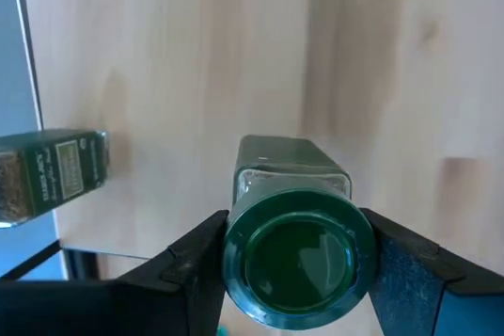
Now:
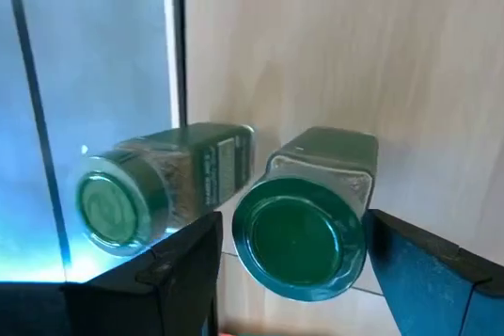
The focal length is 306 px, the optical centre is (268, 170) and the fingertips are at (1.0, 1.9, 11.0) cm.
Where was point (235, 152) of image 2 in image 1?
[80, 153]
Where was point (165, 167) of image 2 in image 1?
out of view
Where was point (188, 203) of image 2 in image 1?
[17, 199]
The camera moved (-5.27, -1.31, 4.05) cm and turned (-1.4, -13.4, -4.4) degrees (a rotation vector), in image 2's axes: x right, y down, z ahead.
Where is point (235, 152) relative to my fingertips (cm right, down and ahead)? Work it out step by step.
In image 1: (80, 153)
Lens distortion: small
Without the rotation = (80, 153) rotated by (1.4, 13.4, 4.4) degrees = (169, 137)
Parallax in x = 169 - 235 = -66 px
Pixels from centre = 169 - 268 = -99 px
Depth = (focal length * move right - pixels from centre * move ahead) / parallax = (306 * (-5.27) - (-99) * 4.05) / (-66) = (-1612.62 - (-400.95)) / (-66) = -1211.67 / (-66) = 18.4 cm
Right of the camera = (x - centre x) * depth / focal length = (235 - 268) * 18.4 / 306 = -2.0 cm
Down from the camera = (y - centre y) * depth / focal length = (152 - 170) * 18.4 / 306 = -1.1 cm
Offset = (right, down, depth) - fingertips = (-2.0, -1.1, 18.4) - (1.0, 1.9, 11.0) = (-3.0, -3.0, 7.4) cm
Between the fingers? no
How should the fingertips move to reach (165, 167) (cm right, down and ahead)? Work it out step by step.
In image 1: out of view, so can't triangulate
Estimated depth: about 12.7 cm
Right of the camera = (x - centre x) * depth / focal length = (165 - 268) * 12.7 / 306 = -4.3 cm
Down from the camera = (y - centre y) * depth / focal length = (167 - 170) * 12.7 / 306 = -0.1 cm
Offset = (right, down, depth) - fingertips = (-4.3, -0.1, 12.7) - (1.0, 1.9, 11.0) = (-5.3, -2.0, 1.7) cm
Between the fingers? no
